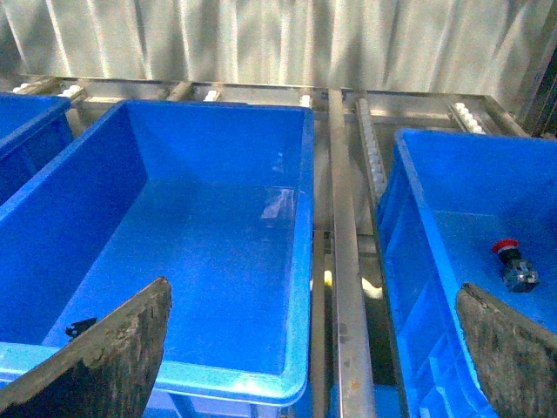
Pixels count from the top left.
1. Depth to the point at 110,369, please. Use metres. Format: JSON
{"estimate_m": 0.071}
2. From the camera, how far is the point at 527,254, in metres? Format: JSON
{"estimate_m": 0.586}
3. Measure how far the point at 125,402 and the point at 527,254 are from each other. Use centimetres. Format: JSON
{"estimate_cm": 68.5}
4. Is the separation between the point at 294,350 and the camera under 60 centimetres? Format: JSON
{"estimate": true}
